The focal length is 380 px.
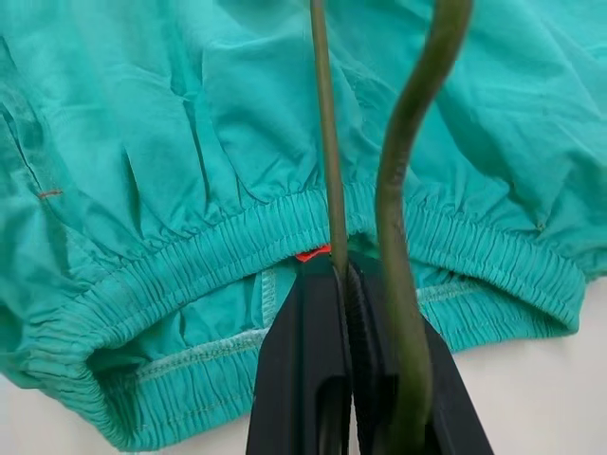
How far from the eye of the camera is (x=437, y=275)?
121 mm

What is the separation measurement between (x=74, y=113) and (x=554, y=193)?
0.158 metres

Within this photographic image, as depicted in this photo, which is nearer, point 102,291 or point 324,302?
point 324,302

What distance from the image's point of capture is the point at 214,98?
0.119 m

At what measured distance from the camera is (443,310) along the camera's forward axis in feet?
0.391

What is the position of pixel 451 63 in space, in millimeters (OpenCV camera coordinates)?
(21, -23, 52)

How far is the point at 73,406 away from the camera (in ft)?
0.333

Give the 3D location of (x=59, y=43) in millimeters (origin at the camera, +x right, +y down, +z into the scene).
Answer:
(-87, -67, 132)

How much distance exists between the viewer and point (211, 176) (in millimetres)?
116

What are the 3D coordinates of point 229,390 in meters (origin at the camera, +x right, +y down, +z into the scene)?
(-0.021, 0.048, 0.110)

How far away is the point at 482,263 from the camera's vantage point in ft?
0.383

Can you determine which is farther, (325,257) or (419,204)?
(419,204)

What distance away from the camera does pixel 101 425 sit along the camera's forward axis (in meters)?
0.101

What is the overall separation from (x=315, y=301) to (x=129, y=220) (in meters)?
0.068

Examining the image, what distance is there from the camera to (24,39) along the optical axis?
132mm

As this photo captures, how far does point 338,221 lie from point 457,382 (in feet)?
0.144

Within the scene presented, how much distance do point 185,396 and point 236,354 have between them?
0.061 feet

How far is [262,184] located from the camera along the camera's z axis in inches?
4.62

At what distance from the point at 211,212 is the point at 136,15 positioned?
81mm

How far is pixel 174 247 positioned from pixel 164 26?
0.081 metres

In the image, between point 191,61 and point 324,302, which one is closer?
point 324,302
